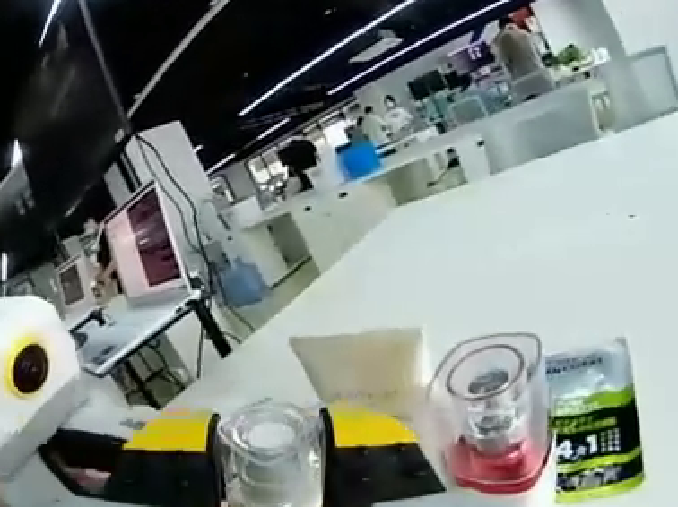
Query: Where along the depth axis is the point at (x=252, y=111), counting from the camera? (in feet) Roughly is fine. Number only.
Result: 16
Query: Estimate depth: the point at (x=257, y=285). (in feet) Roughly is fine. Number only.
Result: 12
Query: What's the camera's distance to the point at (x=332, y=20)? (in feet) Roughly is fine. Number only.
Result: 13
Query: Depth reading at the point at (x=325, y=138)? (in feet) Roughly is fine. Number only.
Result: 17
Query: How far from the camera would you say the point at (x=562, y=147) is? (in feet) Roughly is fine. Number only.
Result: 3
Query: From this vantage point, how far off is the point at (x=332, y=167)? (in feet) Roughly is fine. Number only.
Result: 10
Query: Give me the direct distance from the point at (x=325, y=138) to the point at (x=495, y=300). (in feet) Roughly is fine. Number only.
Result: 17
